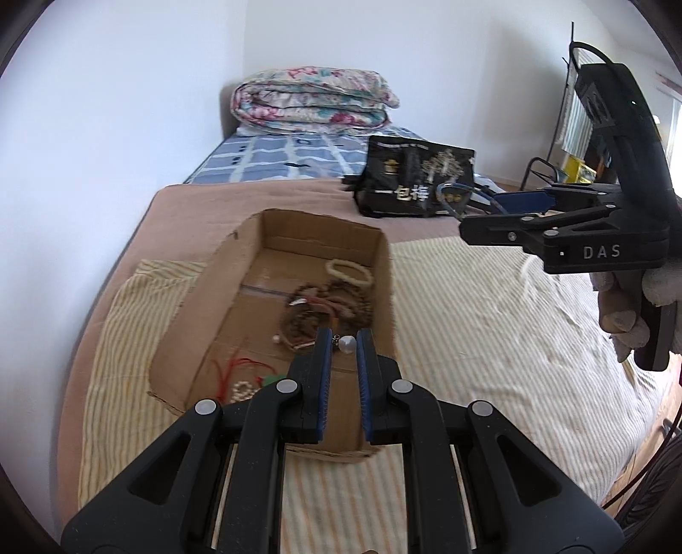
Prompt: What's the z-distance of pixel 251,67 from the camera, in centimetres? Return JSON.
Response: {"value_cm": 113.2}

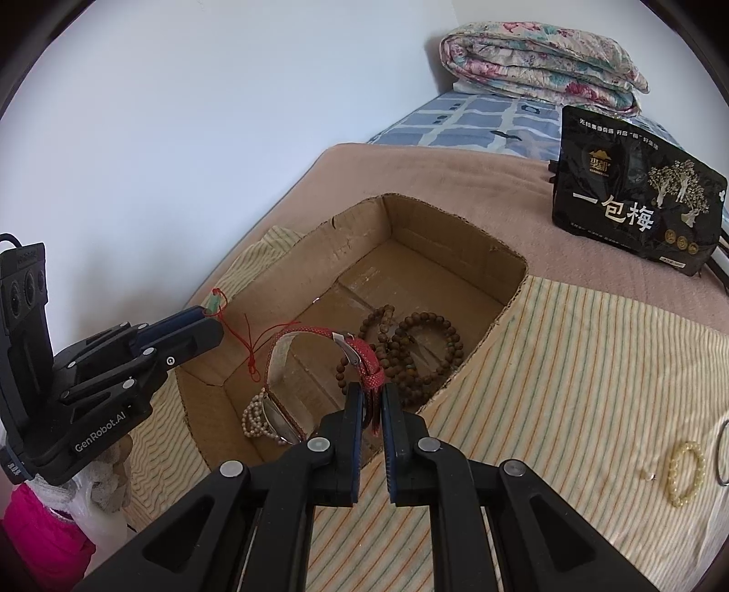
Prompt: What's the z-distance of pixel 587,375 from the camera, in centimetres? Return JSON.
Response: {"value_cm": 17.0}

